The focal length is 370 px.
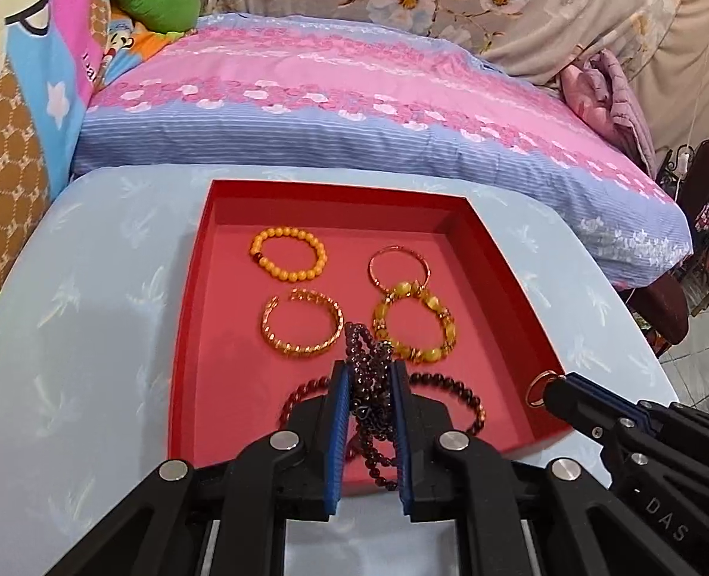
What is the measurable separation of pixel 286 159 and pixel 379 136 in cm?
12.5

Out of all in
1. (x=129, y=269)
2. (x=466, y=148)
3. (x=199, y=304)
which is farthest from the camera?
(x=466, y=148)

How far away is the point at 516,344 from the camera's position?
264 mm

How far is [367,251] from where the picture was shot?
1.090ft

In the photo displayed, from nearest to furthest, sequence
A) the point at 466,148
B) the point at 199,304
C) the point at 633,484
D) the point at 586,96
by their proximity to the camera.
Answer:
the point at 633,484 < the point at 199,304 < the point at 466,148 < the point at 586,96

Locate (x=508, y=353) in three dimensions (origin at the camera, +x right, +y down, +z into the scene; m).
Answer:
(0.123, 0.053, 0.273)

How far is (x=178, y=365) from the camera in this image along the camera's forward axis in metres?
0.179

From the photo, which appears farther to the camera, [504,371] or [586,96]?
[586,96]

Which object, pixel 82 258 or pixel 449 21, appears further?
pixel 449 21

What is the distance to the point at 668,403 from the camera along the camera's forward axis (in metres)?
0.268

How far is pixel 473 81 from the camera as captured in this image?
829mm

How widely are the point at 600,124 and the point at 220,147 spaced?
1083 millimetres

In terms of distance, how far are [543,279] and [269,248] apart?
0.283 m

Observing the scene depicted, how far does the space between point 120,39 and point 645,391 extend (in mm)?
964

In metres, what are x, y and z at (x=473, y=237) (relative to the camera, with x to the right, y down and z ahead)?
(0.111, -0.047, 0.328)

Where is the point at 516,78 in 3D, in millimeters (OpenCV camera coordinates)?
(563, -732, 1040)

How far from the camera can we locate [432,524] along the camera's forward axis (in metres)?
0.185

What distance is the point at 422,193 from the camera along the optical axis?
0.332m

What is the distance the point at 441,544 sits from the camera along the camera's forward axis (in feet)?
0.578

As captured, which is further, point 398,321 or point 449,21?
point 449,21

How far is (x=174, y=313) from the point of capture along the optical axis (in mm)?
251

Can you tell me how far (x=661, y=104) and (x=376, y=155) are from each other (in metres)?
1.308

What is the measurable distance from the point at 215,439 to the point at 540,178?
56.0 cm
